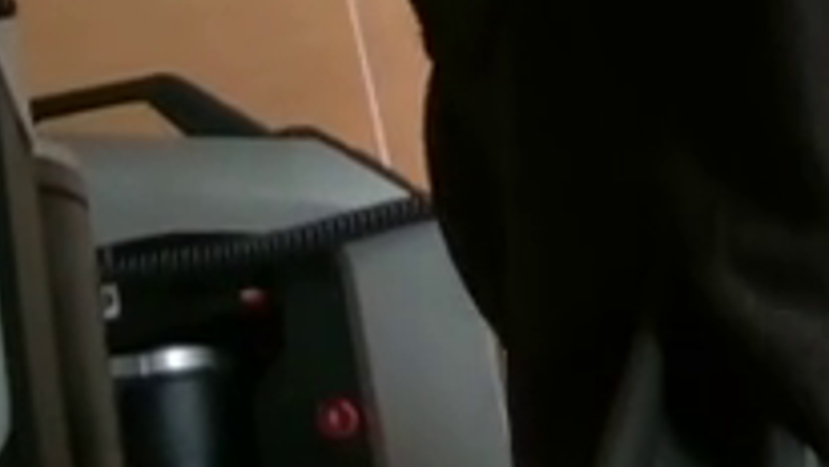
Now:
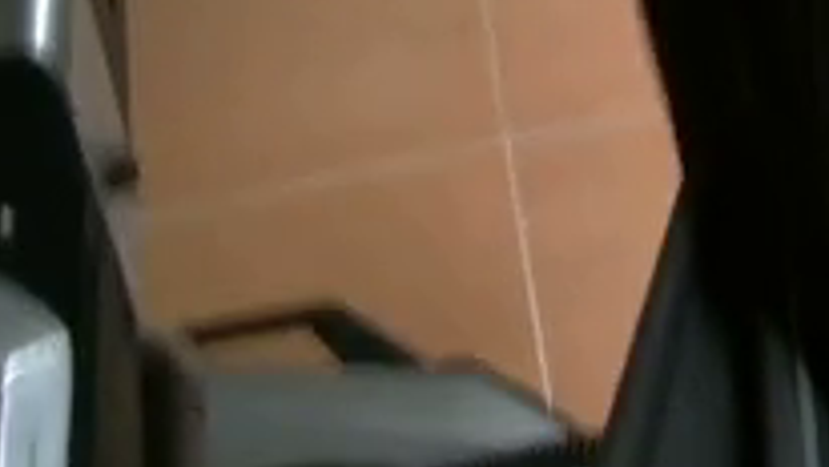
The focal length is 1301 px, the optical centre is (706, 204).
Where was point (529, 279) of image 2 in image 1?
[359, 42]
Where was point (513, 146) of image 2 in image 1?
out of view
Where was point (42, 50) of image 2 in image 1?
out of view
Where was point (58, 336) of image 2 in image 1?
out of view
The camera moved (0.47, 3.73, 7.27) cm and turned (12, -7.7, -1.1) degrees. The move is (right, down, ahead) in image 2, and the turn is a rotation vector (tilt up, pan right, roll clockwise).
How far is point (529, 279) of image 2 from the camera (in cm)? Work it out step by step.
Same point in image 1: (359, 42)
Lens distortion: small
Corrected for the turn = (359, 42) rotated by (-12, 7.7, 1.1) degrees = (543, 312)
Disparity in y = 312 - 279 = 33 px
Pixels from centre = 312 - 204 = 108 px
Depth = (focal length × move down - pixels from centre × move ahead) / disparity = (1301 × 3.73 - 108 × 7.27) / 33 = (4852.73 - 785.16) / 33 = 4067.57 / 33 = 123.3 cm
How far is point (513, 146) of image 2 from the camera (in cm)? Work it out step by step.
Same point in image 1: out of view, so can't triangulate
Depth ≈ 129.2 cm
